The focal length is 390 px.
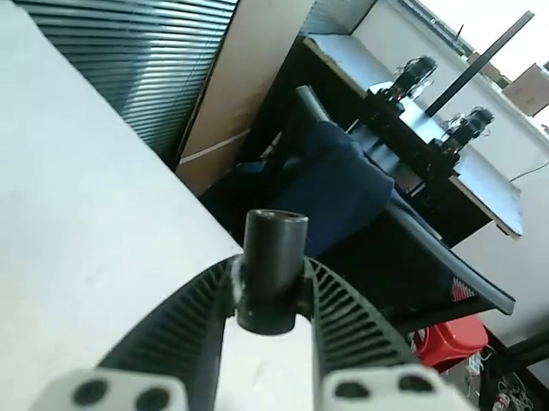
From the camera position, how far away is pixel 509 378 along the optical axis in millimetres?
2288

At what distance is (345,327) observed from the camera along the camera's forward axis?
97 mm

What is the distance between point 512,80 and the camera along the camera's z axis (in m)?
1.778

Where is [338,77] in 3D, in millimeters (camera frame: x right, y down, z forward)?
(240, -555, 1673)

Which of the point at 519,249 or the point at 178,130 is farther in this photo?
the point at 519,249

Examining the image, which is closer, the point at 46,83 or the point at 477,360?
the point at 46,83

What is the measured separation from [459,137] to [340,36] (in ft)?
3.204

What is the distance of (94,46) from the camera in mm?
858

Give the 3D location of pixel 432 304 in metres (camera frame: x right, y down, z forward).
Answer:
(0.282, 0.185, 0.729)

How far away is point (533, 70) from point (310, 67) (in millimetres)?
981

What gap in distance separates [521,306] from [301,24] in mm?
1819

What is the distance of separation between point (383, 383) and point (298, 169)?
0.516m

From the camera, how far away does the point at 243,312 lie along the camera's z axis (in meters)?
0.127

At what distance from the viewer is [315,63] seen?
169.8cm

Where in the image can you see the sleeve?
[274, 231]

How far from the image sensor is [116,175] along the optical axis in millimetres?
541

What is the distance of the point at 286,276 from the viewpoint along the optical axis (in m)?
0.123
